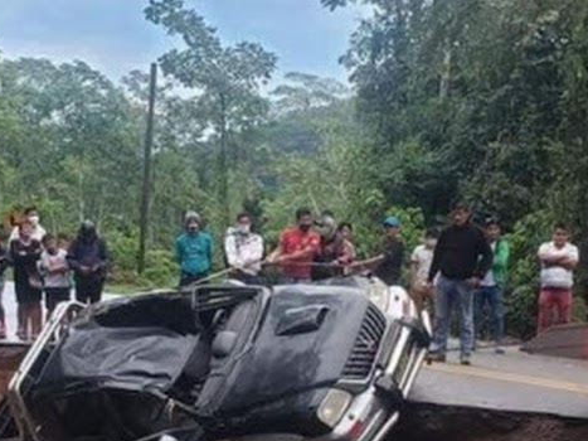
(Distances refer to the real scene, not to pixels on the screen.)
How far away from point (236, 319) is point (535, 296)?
1149cm

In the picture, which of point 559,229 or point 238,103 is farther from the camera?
point 238,103

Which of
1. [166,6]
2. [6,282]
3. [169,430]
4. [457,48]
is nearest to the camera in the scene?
[169,430]

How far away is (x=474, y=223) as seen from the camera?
993 centimetres

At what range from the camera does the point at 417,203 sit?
77.0ft

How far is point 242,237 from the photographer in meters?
11.7

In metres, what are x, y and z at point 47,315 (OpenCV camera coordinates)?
(-2.87, 1.11, 12.08)

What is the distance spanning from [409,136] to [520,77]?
5.68 metres

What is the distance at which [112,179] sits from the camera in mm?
44825

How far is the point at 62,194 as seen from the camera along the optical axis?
150 feet

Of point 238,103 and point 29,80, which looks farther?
point 29,80

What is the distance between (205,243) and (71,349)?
4.89m

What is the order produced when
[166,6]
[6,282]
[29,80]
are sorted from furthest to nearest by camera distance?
1. [29,80]
2. [166,6]
3. [6,282]

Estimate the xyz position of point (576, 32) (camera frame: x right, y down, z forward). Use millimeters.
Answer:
(4339, -2897, 16326)

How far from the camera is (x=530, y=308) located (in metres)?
17.5

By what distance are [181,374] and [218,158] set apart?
1407 inches

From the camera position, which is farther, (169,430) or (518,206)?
(518,206)

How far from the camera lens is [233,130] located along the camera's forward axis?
137 feet

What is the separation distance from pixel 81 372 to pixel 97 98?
4196 centimetres

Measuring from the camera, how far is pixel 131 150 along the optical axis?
4394cm

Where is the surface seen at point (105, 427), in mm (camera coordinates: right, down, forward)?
(-1123, 1232, 6166)

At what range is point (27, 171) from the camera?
4647 cm

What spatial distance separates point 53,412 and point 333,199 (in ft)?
101
